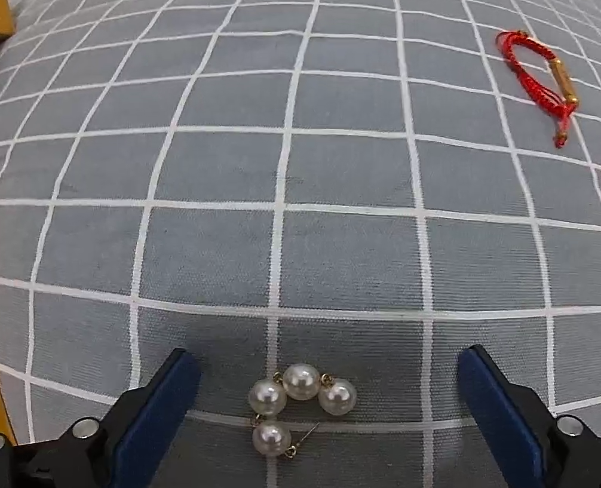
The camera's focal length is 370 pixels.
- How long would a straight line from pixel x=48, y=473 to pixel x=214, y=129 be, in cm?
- 13.3 centimeters
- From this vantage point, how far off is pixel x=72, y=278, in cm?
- 12.0 centimeters
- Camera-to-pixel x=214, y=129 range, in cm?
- 14.4 centimeters
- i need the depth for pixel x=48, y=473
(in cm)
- 5.4 centimeters
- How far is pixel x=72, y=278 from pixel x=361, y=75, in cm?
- 15.0 centimeters
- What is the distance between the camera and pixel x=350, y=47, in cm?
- 16.7 centimeters
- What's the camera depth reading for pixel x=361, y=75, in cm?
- 15.7 centimeters
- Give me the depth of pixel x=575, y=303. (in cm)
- 11.2 centimeters
